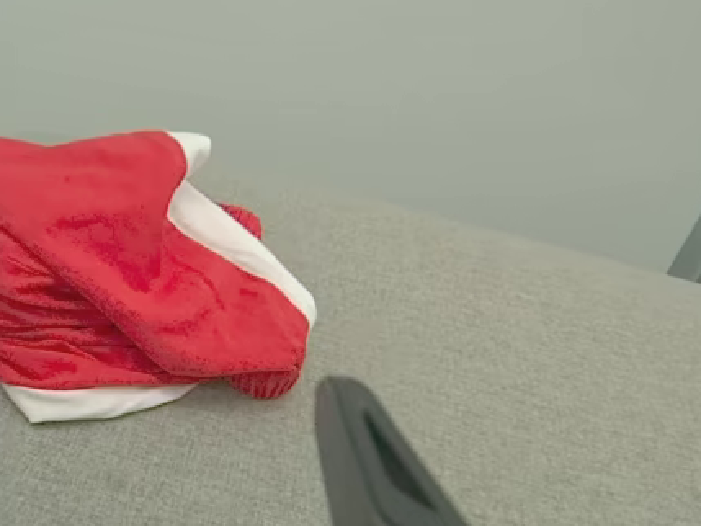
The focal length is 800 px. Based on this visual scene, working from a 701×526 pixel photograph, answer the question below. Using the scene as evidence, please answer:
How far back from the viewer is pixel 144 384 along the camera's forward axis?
294 mm

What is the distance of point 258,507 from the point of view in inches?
10.77

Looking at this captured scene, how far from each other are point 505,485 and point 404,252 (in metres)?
0.183

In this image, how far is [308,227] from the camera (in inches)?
18.61

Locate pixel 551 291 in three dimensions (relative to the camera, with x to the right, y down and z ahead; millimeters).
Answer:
(105, 17, 482)

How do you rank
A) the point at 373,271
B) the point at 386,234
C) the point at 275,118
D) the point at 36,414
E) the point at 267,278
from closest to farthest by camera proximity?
the point at 36,414, the point at 267,278, the point at 373,271, the point at 386,234, the point at 275,118

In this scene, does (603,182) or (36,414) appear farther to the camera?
(603,182)

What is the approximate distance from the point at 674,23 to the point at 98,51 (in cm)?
51.7

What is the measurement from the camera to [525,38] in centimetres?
80.1

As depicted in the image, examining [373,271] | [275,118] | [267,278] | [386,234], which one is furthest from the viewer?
[275,118]

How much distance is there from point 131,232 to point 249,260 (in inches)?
2.01

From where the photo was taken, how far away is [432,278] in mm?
451

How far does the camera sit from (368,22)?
2.609ft

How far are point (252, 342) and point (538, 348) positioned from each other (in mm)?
165

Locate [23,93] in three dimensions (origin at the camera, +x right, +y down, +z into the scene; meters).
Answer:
(-0.344, -0.187, 0.825)

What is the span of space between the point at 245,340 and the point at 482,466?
10.4 centimetres

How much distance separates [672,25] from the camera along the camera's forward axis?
0.797 metres

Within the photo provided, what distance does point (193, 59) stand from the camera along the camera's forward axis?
31.89 inches

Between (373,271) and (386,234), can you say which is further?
(386,234)

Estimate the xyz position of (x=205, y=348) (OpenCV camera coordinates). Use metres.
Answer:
(-0.053, 0.031, 0.295)

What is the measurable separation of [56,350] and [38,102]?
624 mm

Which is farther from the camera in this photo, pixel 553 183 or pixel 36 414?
pixel 553 183

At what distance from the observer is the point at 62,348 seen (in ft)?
0.935
